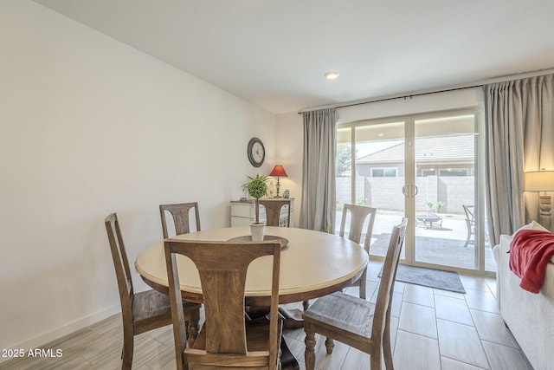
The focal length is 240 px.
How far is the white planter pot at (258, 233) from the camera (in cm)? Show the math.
Endpoints: (257, 222), (257, 241)
Physical size ≈ 12.6 cm
Size in the image = 241 − 222 = 19 px
Distance = focal length × physical size / size in the image = 240 × 12.6 / 19 = 159.2 cm
